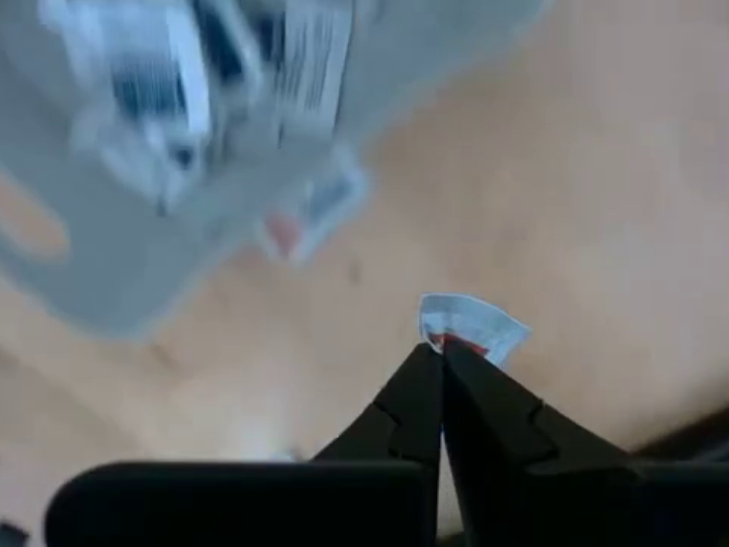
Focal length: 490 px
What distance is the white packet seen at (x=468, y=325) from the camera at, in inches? 4.5 in.
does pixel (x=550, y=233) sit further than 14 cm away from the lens Yep.
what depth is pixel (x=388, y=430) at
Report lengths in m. 0.065 m.
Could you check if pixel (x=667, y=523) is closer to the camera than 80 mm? Yep.
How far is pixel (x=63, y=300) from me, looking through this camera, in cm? 27.2 cm.
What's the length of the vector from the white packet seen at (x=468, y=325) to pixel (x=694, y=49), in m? 0.152 m.
